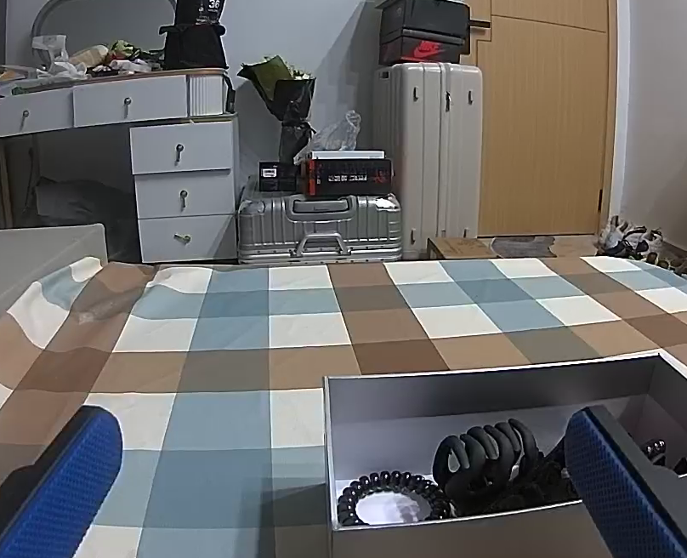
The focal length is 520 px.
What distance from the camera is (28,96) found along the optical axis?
4.735 ft

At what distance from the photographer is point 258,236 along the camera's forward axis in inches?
58.38

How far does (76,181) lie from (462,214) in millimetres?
1485

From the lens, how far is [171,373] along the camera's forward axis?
0.360 metres

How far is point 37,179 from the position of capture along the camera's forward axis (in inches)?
73.34

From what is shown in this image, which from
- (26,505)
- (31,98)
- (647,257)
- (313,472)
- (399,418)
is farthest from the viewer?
(647,257)

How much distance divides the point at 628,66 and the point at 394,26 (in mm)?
1298

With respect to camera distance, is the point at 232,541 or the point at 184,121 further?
the point at 184,121

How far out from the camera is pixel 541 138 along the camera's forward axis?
2.244 metres

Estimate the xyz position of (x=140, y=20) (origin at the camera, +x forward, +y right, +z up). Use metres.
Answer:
(1.766, -0.797, 1.007)

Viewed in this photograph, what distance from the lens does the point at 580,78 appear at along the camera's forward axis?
2.169 metres

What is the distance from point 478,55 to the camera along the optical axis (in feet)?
6.833

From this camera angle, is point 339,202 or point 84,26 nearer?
point 339,202

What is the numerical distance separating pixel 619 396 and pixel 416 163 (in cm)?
149.0

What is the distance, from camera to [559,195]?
7.697ft

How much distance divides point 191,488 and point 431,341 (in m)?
0.229

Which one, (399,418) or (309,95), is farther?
(309,95)

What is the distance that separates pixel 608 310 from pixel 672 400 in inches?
9.94

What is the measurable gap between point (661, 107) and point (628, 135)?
0.282m

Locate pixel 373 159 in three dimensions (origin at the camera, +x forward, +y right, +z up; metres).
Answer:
(1.474, 0.087, 0.341)

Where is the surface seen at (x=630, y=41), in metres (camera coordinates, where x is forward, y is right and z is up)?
(2.103, 1.415, 1.158)

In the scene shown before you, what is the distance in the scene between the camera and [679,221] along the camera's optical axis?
1.937 m

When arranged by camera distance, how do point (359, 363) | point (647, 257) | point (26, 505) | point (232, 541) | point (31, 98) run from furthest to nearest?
point (647, 257), point (31, 98), point (359, 363), point (232, 541), point (26, 505)
